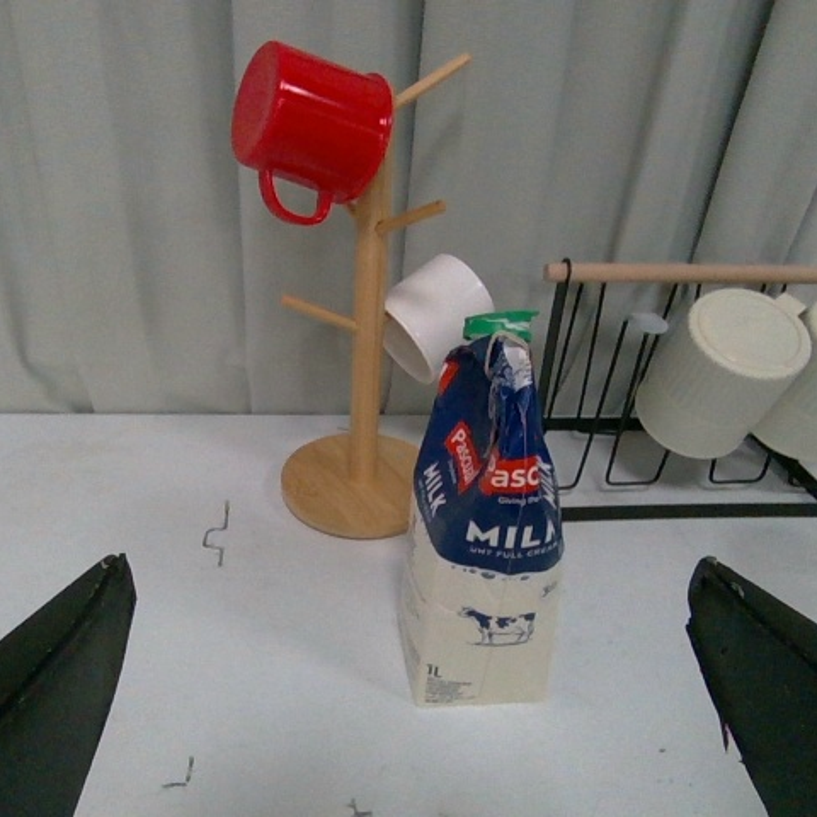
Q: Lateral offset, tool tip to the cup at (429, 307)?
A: Right 5.5 cm.
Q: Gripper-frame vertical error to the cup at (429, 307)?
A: Down 9.7 cm.
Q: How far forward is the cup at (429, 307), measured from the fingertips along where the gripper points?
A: 36.3 cm.
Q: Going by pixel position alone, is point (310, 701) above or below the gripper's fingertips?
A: Below.
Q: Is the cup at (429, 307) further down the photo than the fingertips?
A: No.
